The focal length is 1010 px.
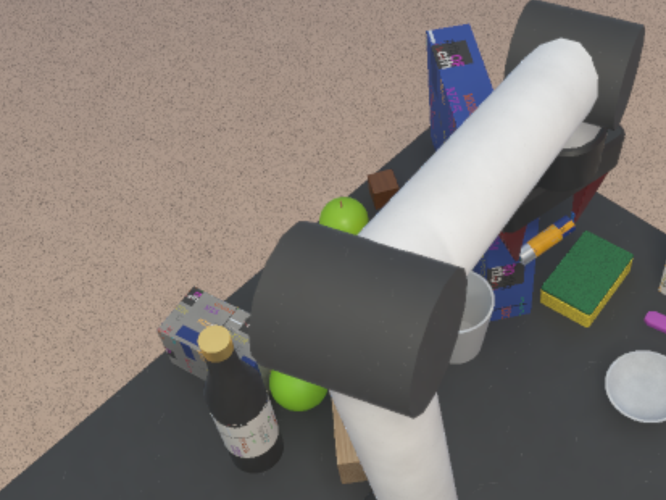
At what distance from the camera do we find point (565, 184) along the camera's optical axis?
838 millimetres

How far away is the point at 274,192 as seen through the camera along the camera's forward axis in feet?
8.085

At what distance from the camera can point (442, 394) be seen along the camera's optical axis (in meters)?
1.145

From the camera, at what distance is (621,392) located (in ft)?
3.655

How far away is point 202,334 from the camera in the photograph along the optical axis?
3.125 ft

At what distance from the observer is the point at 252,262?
92.31 inches

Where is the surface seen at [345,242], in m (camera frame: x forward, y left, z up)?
(0.499, -0.006, 0.004)

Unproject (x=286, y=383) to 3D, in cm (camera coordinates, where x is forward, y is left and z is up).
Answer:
(111.2, 5.1, -14.6)

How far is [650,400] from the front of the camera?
110.4 centimetres

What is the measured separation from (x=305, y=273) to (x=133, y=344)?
1819 millimetres

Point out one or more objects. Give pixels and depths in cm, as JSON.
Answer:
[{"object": "battery", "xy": [545, 239], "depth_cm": 100.7}, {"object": "sponge", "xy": [586, 278], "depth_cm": 118.0}, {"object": "bottle", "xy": [239, 404], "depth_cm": 99.8}]

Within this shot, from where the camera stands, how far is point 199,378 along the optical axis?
1.195 metres

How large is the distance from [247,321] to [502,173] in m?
0.606

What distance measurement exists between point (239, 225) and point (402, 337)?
77.53 inches

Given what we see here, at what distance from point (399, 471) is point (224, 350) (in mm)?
344
